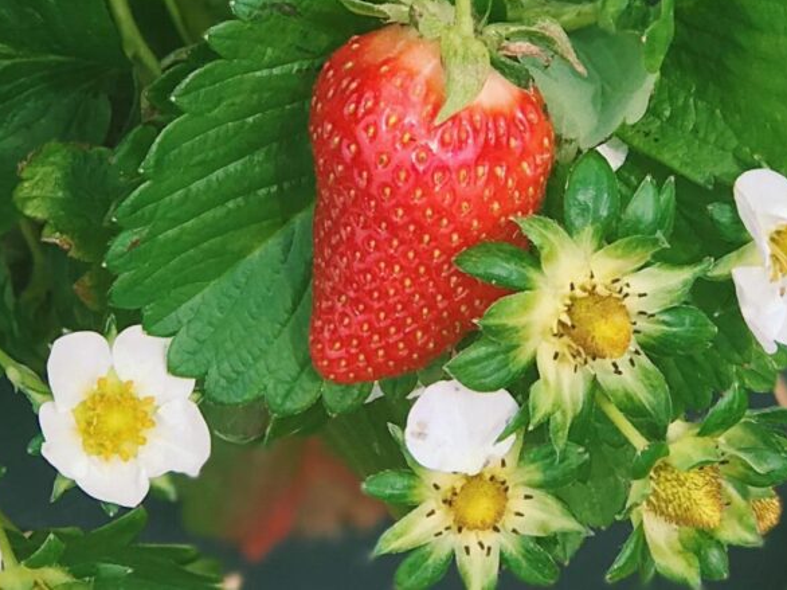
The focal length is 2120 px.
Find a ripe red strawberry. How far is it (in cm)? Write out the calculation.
Location: (411, 200)
Edges: (374, 378), (438, 45)
Apparent size = √((438 - 374)² + (378 - 45)²) = 339 px
Real size ≈ 4.9 cm
Depth = focal length · real size / apparent size = 2120 · 4.9 / 339 = 30.6 cm
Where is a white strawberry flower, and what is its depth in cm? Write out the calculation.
Location: (120, 415)
Edges: (66, 336), (160, 475)
Apparent size = √((160 - 66)² + (475 - 336)²) = 168 px
Real size ≈ 2.6 cm
Depth = focal length · real size / apparent size = 2120 · 2.6 / 168 = 32.8 cm
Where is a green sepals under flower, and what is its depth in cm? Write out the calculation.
Location: (584, 309)
Edges: (555, 444), (611, 170)
Apparent size = √((611 - 555)² + (444 - 170)²) = 280 px
Real size ≈ 3.9 cm
Depth = focal length · real size / apparent size = 2120 · 3.9 / 280 = 29.5 cm
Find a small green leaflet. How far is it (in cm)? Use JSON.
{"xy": [759, 39], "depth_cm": 32.1}
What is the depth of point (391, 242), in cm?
30.7
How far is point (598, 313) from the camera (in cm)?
29.6
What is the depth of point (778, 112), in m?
0.323
